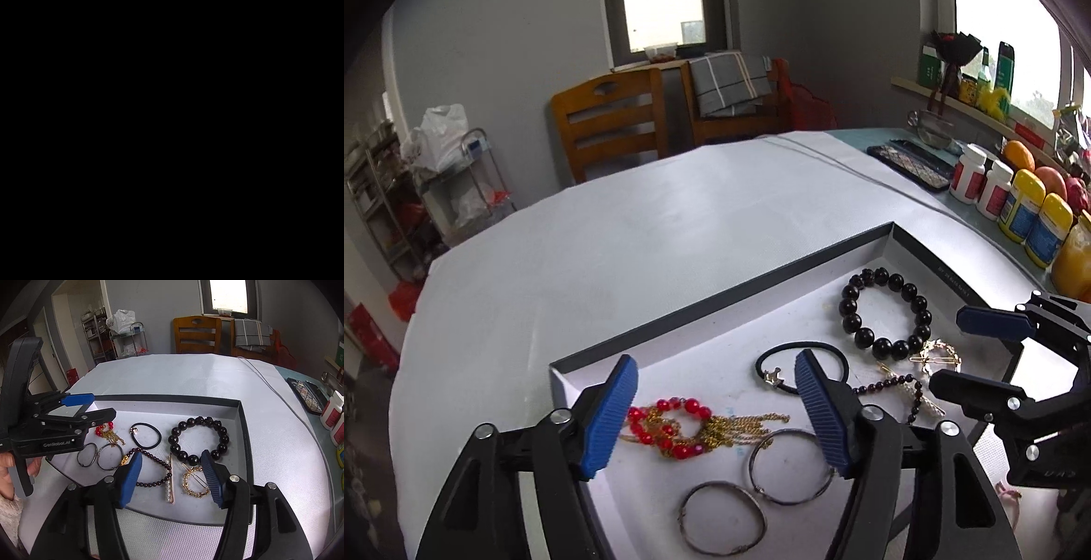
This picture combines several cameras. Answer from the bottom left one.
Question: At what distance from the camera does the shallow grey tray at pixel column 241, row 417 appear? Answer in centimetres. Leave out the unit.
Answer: 16.6

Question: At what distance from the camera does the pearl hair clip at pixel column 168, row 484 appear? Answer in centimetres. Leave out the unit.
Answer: 14.7

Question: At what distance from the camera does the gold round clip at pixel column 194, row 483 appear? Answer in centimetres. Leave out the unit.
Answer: 14.4

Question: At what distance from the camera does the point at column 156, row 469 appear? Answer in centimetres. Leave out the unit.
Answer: 16.4

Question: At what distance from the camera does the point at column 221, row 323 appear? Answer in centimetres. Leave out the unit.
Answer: 74.8

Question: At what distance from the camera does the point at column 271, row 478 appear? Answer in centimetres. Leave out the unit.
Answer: 12.8

